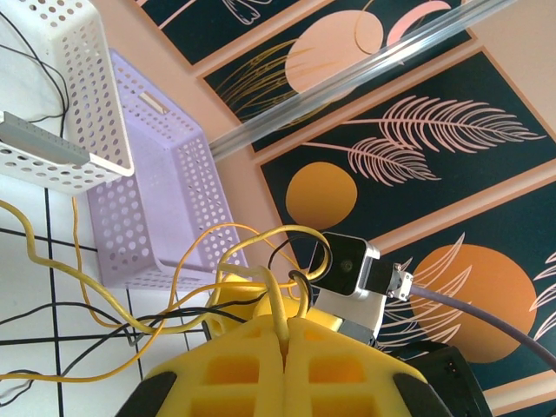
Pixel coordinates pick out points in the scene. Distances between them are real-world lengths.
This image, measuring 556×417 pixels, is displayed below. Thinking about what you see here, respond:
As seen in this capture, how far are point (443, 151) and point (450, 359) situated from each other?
645 mm

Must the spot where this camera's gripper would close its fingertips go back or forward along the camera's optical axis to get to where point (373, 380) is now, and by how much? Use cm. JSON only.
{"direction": "back", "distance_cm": 3.2}

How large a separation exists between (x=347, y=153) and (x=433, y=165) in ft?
0.66

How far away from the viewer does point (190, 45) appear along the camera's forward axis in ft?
2.22

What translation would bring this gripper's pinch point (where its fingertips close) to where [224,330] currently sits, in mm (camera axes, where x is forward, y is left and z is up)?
(79, 27, -26)

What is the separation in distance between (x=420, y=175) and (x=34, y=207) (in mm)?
731

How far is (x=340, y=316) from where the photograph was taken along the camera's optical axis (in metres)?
0.23

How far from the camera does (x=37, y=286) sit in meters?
0.31

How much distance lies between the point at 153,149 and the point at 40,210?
30.4 centimetres

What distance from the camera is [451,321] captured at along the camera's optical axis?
69.3cm

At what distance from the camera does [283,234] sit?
2.840 feet

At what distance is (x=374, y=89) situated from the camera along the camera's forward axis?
882mm

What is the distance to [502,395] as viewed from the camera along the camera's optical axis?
0.64m

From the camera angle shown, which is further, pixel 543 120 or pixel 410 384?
pixel 543 120

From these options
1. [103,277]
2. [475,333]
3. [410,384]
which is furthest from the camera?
[475,333]

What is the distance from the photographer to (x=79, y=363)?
0.32 meters

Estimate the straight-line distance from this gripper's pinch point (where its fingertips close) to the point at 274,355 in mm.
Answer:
24

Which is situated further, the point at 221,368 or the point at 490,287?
the point at 490,287

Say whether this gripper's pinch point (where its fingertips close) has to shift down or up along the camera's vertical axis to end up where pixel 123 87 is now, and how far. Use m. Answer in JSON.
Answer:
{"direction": "up", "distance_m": 0.226}

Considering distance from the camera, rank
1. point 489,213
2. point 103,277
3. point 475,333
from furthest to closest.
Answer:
point 489,213 > point 475,333 > point 103,277

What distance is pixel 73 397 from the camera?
299 millimetres

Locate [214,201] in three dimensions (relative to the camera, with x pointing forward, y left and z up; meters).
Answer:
(0.643, 0.116, 0.017)

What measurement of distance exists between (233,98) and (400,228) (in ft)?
1.66

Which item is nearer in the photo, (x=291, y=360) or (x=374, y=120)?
(x=291, y=360)

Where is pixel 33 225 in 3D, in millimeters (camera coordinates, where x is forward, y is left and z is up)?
(337, 241, -15)

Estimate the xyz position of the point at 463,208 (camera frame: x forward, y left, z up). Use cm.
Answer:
(73.8, -40.4, 0.3)

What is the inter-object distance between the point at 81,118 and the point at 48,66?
7.7 cm
